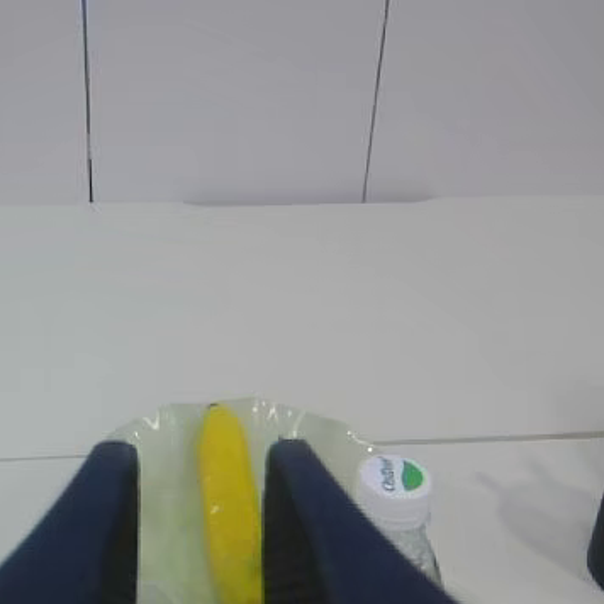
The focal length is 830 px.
Q: Is the bottle cap beyond where the jaws end up after a 20 inches advance along their pointing direction? Yes or no?
A: no
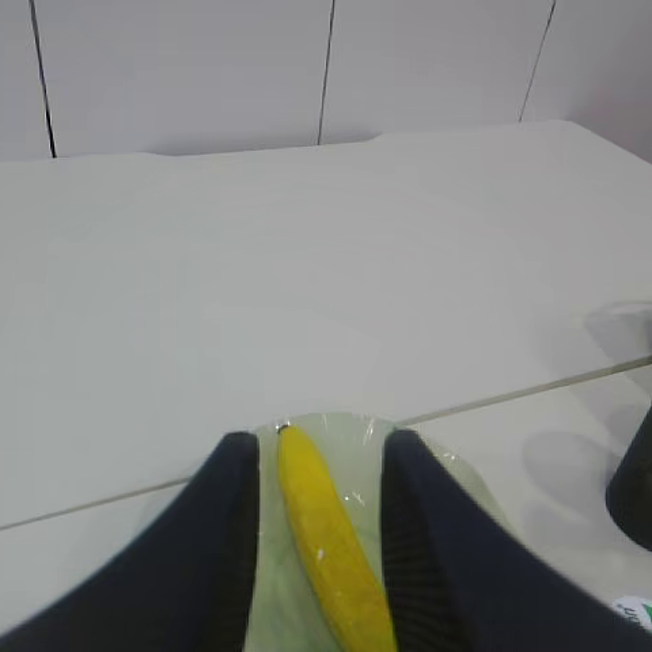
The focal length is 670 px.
Q: Is the banana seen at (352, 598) beyond where the jaws end up after a 14 inches advance along their pointing direction? Yes or no?
A: no
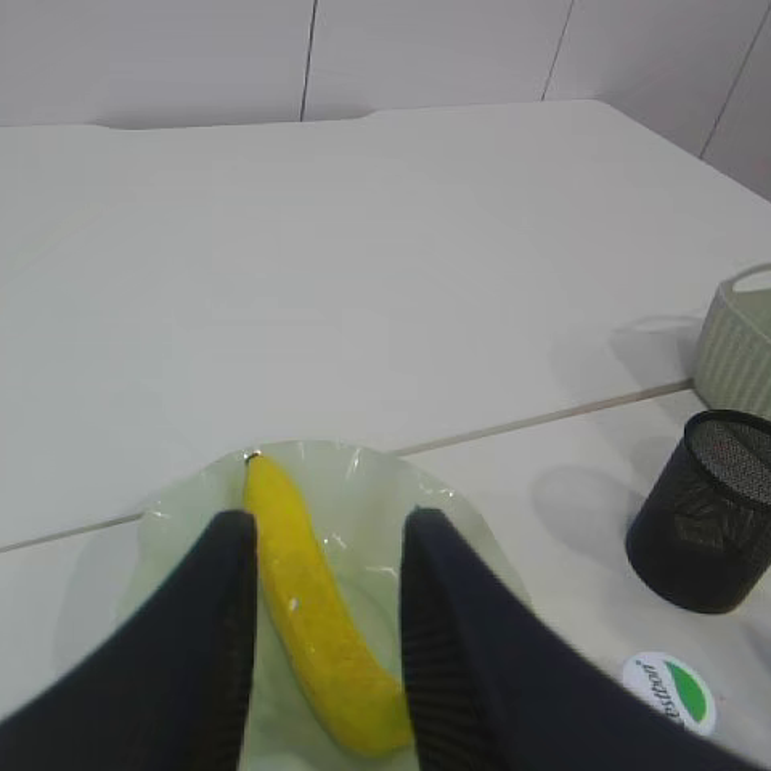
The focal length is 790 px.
Q: Is the banana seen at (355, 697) beyond where the jaws end up after a 13 inches advance along their pointing direction? Yes or no?
A: no
